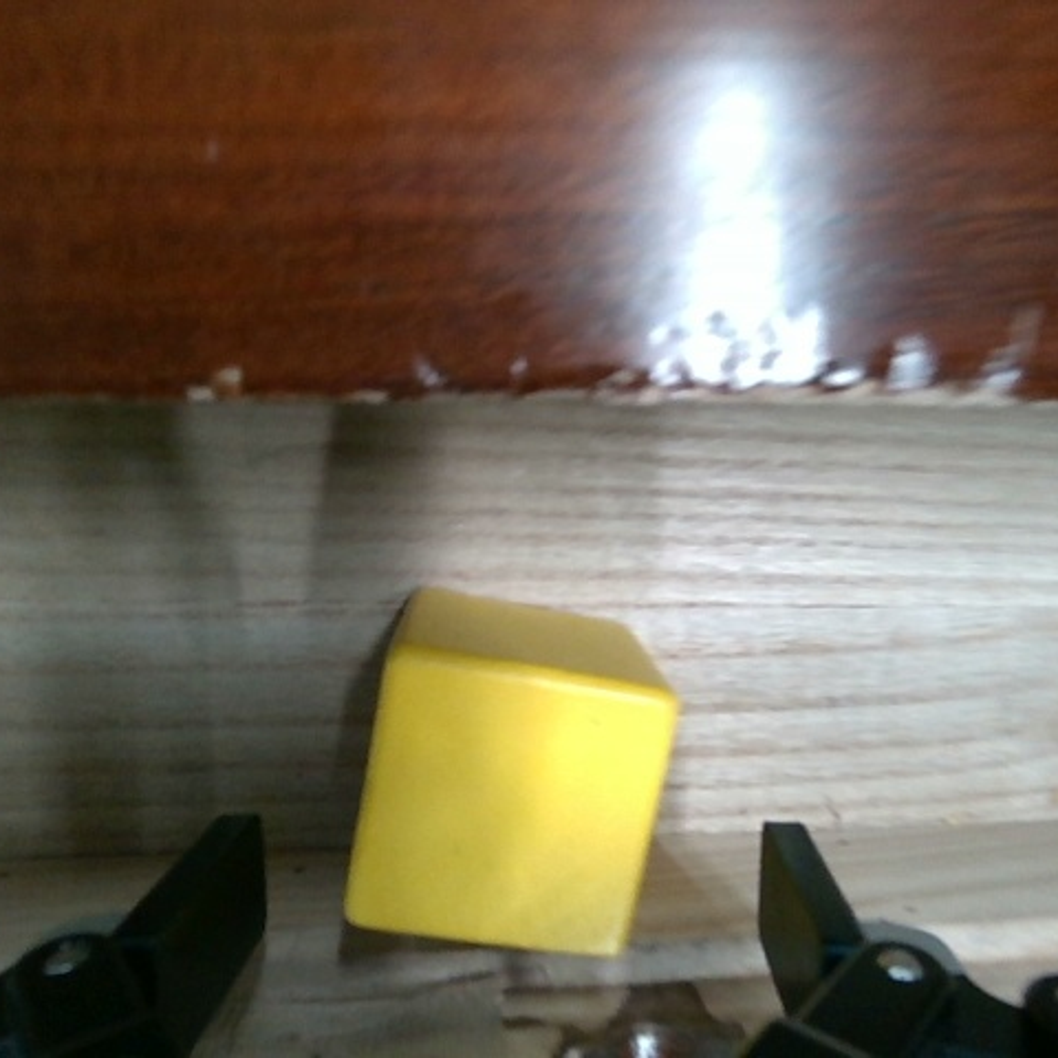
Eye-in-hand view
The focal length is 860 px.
**What does the block measure across? Answer in a sentence.**
The block has a width of 1.9 in.

